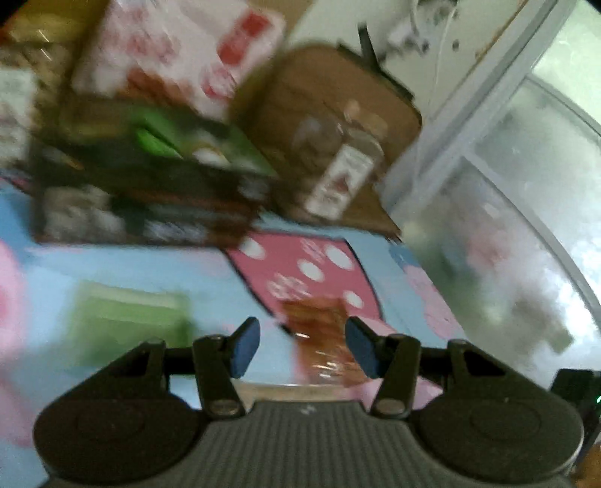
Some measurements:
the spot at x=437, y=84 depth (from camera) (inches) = 19
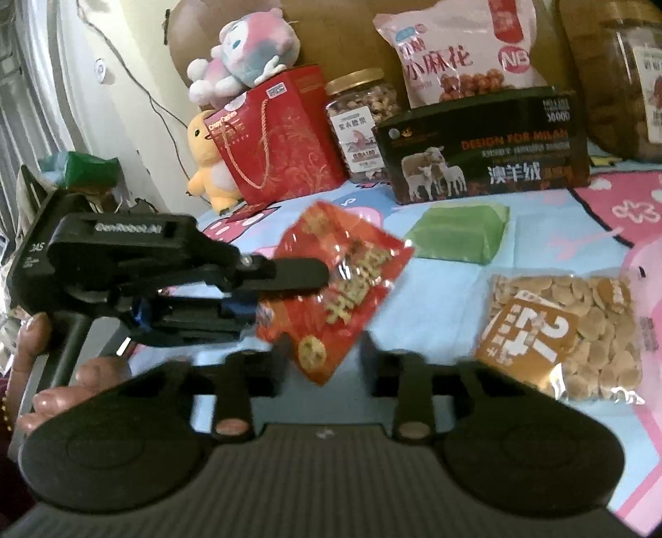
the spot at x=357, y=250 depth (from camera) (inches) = 7
